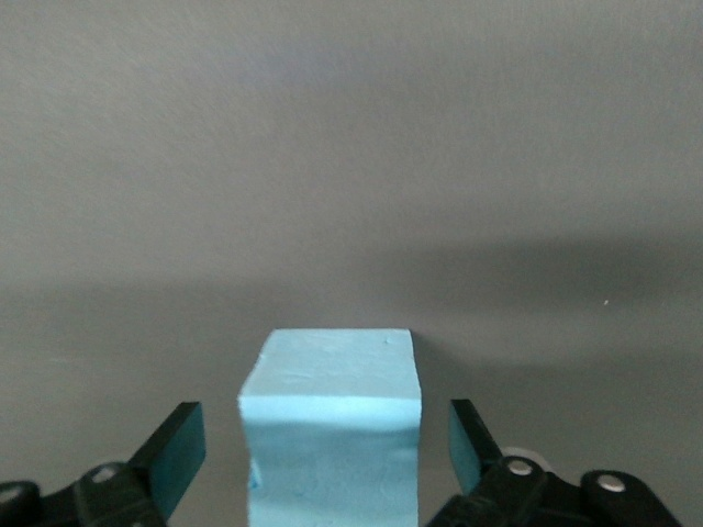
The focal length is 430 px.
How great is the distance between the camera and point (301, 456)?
143 mm

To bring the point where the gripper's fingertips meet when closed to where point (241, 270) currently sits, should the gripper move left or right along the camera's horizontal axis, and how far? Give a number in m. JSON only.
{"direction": "left", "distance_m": 0.040}

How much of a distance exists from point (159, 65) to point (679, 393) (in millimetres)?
268

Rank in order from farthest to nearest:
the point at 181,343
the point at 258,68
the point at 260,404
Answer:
the point at 181,343 → the point at 258,68 → the point at 260,404

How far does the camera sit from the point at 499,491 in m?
0.10

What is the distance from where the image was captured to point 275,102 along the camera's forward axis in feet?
0.56

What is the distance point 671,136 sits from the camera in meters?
0.17

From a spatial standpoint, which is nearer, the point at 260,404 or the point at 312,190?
the point at 260,404

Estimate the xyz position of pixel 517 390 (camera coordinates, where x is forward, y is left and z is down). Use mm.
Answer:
(198, -76, 57)

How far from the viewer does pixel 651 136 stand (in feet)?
0.56

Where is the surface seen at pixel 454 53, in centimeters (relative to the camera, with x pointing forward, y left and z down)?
(16.6, -3.9, -8.4)

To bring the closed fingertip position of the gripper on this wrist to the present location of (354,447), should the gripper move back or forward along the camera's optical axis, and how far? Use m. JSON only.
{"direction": "back", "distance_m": 0.023}

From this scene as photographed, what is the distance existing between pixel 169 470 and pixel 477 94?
0.17 m

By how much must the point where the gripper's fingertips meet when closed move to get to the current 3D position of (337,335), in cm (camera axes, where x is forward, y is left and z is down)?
(2.3, -0.3, -3.3)

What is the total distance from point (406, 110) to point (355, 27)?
37 mm

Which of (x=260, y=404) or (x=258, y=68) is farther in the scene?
(x=258, y=68)

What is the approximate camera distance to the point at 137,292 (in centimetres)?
18.8

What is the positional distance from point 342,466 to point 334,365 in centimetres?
3.5

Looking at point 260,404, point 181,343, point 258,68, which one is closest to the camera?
point 260,404

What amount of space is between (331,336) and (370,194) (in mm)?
63

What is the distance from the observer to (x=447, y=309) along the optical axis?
189 mm

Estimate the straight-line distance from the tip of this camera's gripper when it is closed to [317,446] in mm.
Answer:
23

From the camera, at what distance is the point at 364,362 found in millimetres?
162

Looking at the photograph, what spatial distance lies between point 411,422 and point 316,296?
7.2 cm

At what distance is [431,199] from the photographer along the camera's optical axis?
0.586ft

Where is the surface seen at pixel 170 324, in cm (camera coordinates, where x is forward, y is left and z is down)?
(19.1, 8.3, 2.5)

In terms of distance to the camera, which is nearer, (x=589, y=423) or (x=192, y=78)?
(x=192, y=78)
